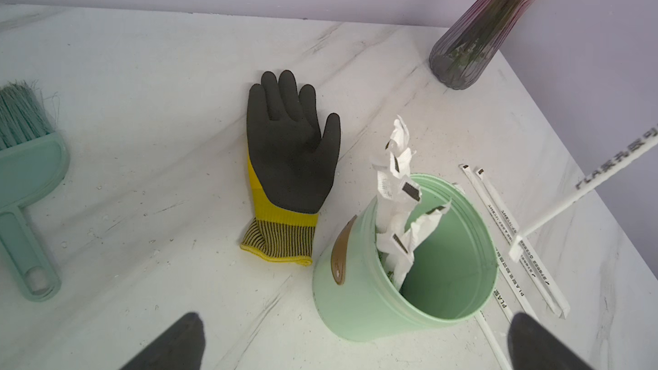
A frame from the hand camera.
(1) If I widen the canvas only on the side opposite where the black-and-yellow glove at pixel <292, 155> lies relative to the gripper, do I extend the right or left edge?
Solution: right
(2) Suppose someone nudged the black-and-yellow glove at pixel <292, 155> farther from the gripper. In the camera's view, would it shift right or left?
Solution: left
